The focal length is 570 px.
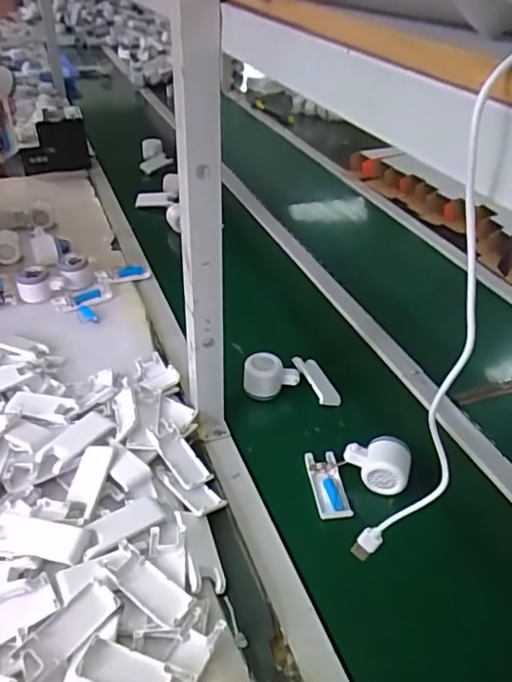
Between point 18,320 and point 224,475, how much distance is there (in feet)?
1.606

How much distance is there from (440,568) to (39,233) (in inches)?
36.61

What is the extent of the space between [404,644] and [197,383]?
0.425 m

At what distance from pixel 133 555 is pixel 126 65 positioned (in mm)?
2349

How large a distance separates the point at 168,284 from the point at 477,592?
83.4 cm

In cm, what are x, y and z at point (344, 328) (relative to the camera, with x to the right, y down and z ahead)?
(15.8, -2.3, 101.2)

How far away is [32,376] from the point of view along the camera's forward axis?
837 millimetres

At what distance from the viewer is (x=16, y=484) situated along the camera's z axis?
67.8 centimetres

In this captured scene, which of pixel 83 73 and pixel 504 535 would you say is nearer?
pixel 504 535

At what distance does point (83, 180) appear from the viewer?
1.439 m

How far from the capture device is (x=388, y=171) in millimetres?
1607

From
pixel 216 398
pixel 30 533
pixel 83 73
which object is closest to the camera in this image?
pixel 30 533

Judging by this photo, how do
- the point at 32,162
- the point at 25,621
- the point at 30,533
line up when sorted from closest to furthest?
the point at 25,621 < the point at 30,533 < the point at 32,162

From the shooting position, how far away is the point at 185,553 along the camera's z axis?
618mm

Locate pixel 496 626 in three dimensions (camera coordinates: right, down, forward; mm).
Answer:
(298, 354, 704)

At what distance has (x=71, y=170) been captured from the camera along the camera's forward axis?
1.463 m

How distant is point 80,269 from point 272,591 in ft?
2.221

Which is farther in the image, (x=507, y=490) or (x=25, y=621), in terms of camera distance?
(x=507, y=490)

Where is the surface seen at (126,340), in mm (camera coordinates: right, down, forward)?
(-212, -1, 943)

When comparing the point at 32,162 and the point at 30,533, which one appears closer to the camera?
the point at 30,533

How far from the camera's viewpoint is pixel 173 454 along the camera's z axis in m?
0.727

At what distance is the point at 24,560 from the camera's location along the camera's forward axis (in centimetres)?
59.1

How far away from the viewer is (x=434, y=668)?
2.304 feet
